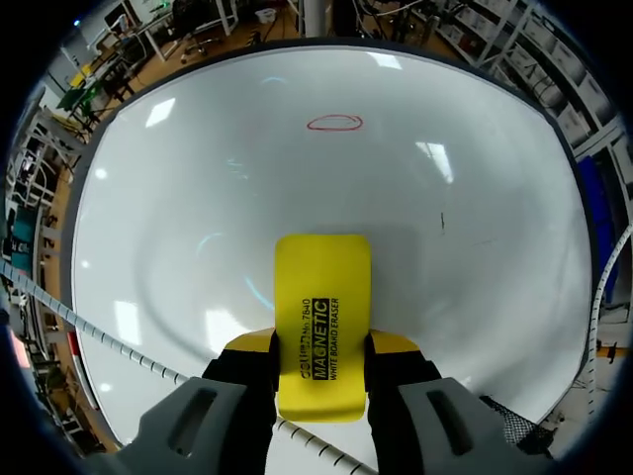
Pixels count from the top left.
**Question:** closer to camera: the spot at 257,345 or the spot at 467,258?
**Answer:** spot at 257,345

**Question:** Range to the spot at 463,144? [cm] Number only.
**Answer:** 14.7

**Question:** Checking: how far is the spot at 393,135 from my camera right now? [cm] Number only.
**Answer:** 14.7

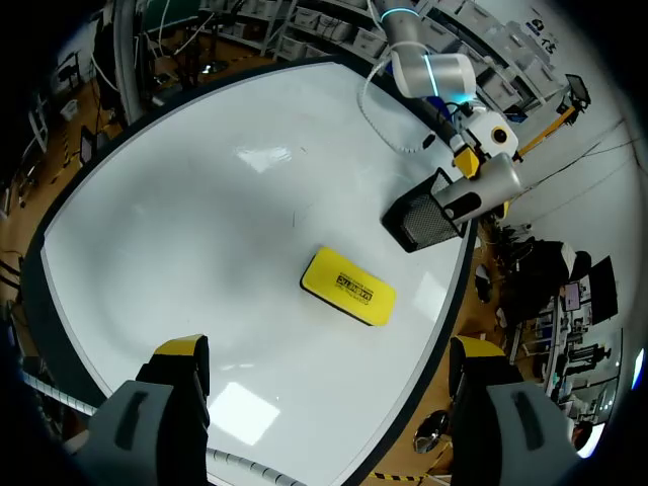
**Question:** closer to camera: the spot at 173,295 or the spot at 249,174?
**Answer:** spot at 173,295

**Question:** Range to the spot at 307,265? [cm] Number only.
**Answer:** 24.7

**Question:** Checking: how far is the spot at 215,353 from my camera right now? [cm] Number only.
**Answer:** 17.7

